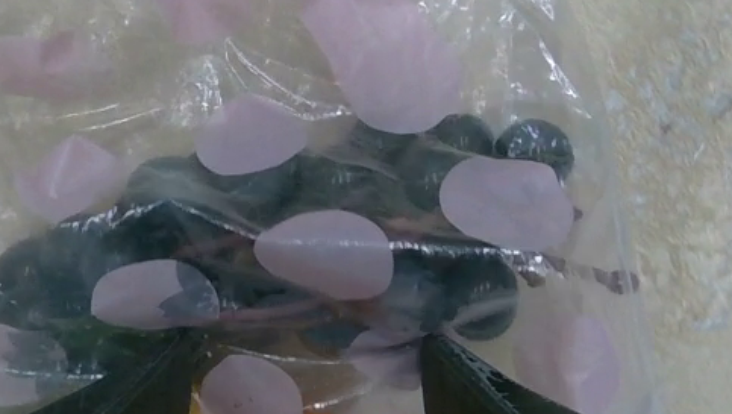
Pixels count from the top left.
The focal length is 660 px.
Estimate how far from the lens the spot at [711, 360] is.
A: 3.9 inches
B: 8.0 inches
B
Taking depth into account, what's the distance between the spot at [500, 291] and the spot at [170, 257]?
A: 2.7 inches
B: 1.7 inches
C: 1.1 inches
A
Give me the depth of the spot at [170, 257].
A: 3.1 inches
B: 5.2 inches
B
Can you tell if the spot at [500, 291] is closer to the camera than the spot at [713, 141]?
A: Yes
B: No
A
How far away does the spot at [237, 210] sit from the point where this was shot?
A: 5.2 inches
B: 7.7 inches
A
